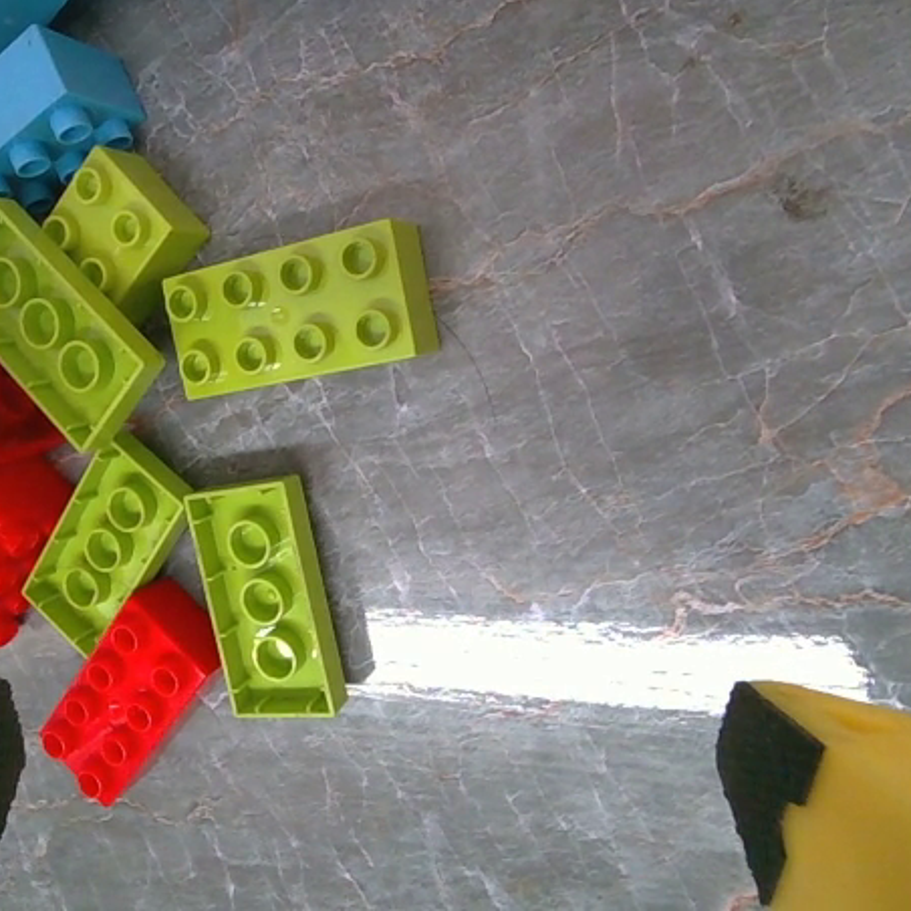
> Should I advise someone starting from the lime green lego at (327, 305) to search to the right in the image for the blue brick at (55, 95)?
No
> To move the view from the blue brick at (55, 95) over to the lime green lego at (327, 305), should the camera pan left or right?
Right
